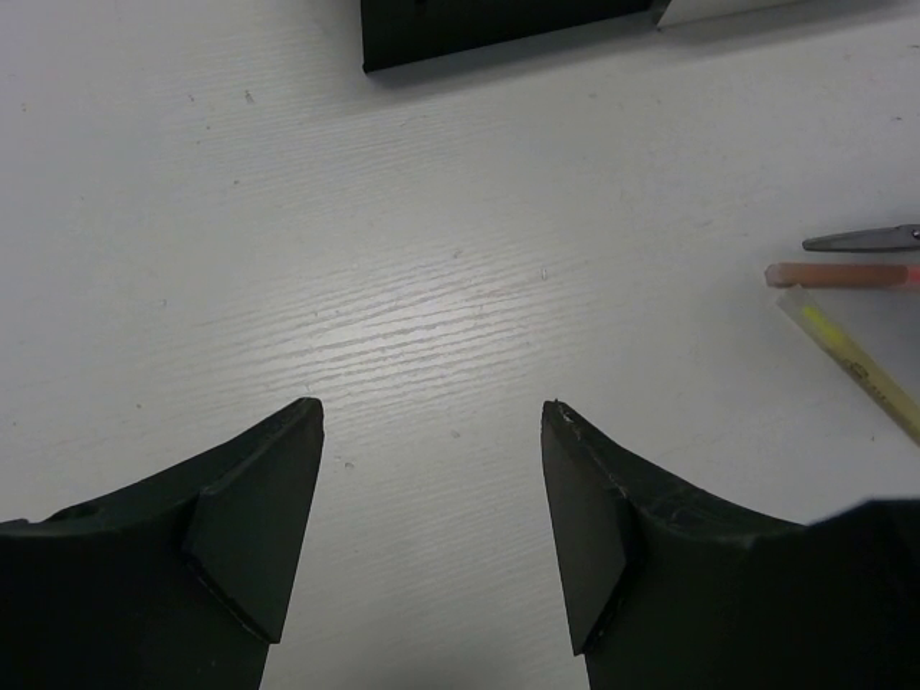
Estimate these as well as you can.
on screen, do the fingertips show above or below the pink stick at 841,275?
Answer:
below
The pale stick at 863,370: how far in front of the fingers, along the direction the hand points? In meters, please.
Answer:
0.106 m
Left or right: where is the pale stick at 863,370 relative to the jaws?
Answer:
right
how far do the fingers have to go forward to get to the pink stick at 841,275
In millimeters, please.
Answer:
154 mm
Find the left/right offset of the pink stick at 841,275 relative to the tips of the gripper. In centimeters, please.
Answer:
right by 22.7 cm
